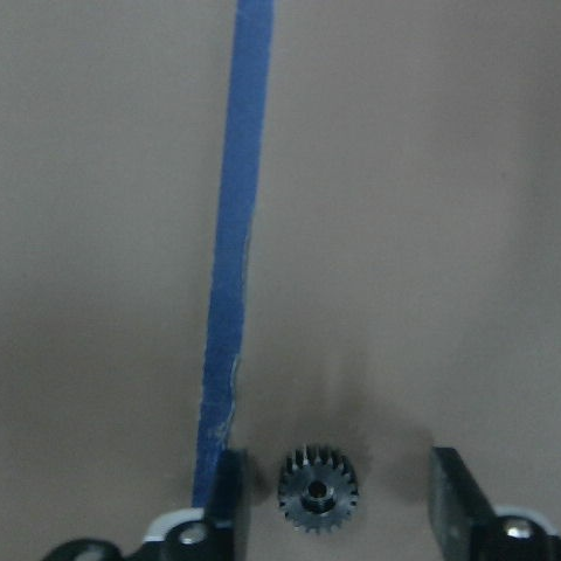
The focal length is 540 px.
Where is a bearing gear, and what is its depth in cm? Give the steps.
Location: (319, 496)
Edges: (318, 445), (318, 532)
Apparent size = 532 - 445 = 87 px
Real size: about 2.4 cm
Depth = focal length * real size / apparent size = 540 * 2.4 / 87 = 14.9 cm
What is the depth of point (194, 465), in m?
0.155
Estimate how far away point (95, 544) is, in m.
0.104
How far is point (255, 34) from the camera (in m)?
0.143
